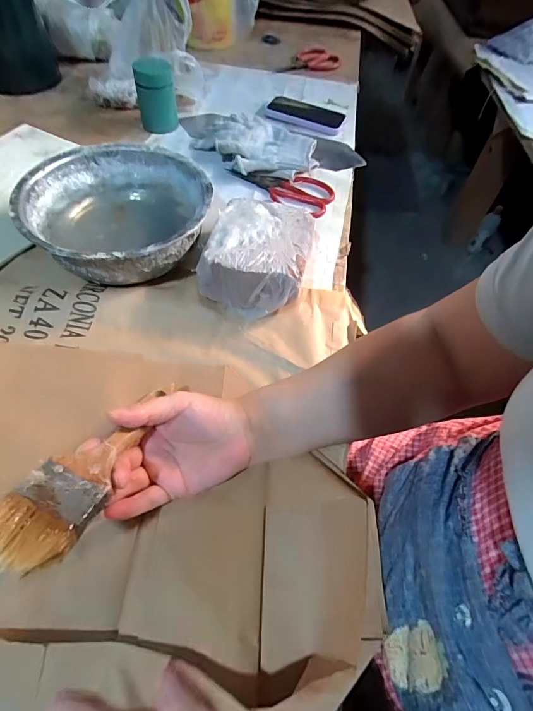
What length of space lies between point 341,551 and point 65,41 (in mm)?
1115

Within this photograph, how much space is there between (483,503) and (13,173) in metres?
0.729

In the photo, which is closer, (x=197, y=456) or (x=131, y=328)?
(x=197, y=456)

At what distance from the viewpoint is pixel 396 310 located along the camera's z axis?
5.213 feet

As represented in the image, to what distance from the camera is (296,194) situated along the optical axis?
595mm

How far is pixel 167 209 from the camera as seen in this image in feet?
1.674

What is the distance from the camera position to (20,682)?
239 mm

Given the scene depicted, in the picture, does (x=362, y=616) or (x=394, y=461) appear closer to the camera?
(x=362, y=616)

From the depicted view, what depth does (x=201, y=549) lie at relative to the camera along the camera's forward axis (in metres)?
0.291

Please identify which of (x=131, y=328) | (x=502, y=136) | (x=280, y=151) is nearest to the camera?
(x=131, y=328)

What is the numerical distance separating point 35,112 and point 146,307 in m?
0.577

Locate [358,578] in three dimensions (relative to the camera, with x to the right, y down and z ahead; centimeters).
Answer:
(6.9, 16.7, 28.2)

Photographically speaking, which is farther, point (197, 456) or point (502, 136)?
point (502, 136)

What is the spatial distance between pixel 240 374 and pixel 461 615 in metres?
0.263

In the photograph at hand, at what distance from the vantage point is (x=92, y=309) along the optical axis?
16.98 inches

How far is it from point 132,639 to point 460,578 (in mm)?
230

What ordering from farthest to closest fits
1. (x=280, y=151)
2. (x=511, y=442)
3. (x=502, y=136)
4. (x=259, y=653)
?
(x=502, y=136) → (x=280, y=151) → (x=259, y=653) → (x=511, y=442)

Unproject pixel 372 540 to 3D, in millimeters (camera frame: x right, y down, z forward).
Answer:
(82, 143, 291)

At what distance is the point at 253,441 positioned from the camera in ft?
1.063

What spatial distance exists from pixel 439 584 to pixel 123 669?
217 millimetres

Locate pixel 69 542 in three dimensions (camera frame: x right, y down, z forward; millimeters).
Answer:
(-110, 104, 210)

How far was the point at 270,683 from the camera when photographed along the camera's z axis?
24.9cm

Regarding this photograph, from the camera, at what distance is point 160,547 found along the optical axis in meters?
0.290
